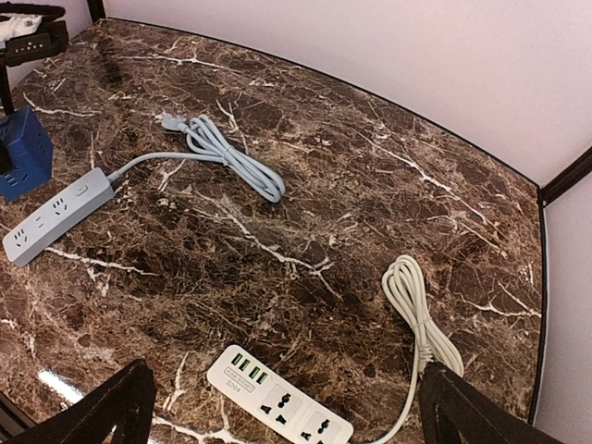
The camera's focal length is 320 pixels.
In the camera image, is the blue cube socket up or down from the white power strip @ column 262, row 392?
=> up
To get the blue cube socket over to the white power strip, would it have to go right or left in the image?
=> right
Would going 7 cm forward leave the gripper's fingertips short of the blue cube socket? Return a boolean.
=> true
